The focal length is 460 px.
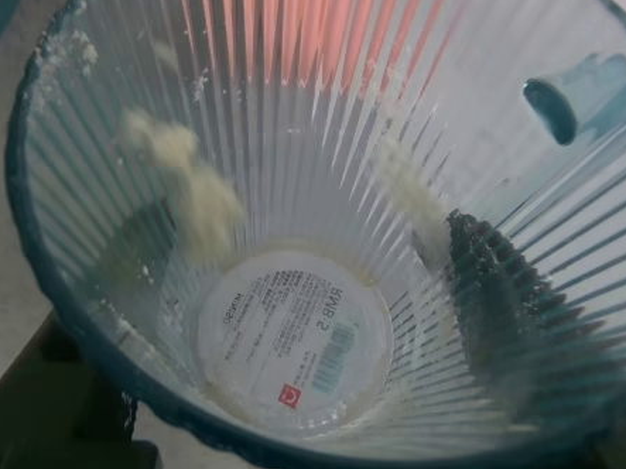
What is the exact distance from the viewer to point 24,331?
0.206m

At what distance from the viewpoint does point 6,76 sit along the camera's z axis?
18.9 cm

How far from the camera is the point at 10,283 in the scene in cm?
19.9

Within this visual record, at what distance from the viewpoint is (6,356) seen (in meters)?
0.201

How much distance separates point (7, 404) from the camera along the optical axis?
6.6cm

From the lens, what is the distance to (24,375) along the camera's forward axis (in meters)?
0.071
